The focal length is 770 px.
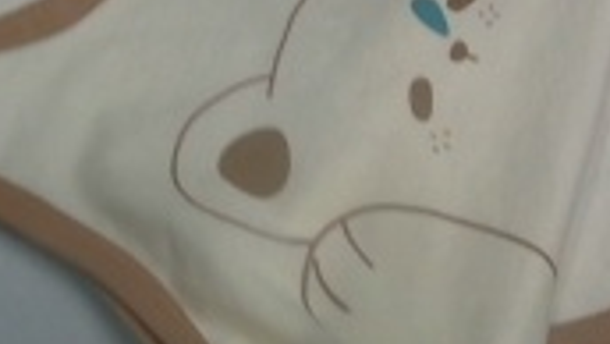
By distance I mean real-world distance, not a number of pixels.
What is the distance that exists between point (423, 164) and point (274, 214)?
4.6 cm

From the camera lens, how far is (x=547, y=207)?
0.726 feet

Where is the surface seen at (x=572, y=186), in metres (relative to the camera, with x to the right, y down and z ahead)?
(0.075, 0.003, 0.223)

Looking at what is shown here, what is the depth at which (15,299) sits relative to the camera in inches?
7.85

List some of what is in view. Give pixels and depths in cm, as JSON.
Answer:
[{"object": "bodysuit", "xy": [363, 62], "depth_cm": 24.0}]

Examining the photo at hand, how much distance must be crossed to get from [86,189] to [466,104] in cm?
11.3

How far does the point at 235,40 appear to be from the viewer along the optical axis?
9.46 inches

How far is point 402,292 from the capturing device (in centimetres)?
20.9

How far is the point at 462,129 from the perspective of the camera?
23.0cm

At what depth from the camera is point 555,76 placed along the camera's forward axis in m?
0.24

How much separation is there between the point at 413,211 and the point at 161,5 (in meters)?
0.10

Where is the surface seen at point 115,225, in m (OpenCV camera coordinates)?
(-0.052, 0.014, 0.210)

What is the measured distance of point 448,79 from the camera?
0.23 m

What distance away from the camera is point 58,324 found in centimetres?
19.8

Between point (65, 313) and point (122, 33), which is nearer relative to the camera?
point (65, 313)

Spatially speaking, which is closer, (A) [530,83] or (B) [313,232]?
(B) [313,232]

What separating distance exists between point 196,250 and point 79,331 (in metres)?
0.04
